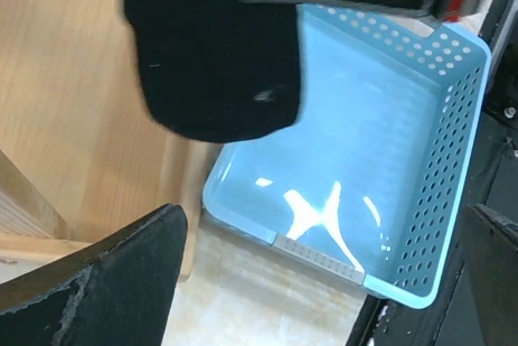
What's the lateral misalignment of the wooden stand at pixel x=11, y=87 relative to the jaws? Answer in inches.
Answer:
About 10.6 inches to the left, I think.
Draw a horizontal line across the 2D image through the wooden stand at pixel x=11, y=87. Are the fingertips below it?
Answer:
Yep.
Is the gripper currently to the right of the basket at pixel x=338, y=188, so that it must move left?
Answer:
nope
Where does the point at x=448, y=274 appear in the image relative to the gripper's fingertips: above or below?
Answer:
The point at x=448, y=274 appears below the gripper's fingertips in the image.
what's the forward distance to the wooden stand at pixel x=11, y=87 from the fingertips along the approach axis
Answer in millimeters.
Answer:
Close to 231 millimeters.
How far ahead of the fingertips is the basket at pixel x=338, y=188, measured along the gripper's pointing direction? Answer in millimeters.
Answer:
I'd say 211 millimeters.
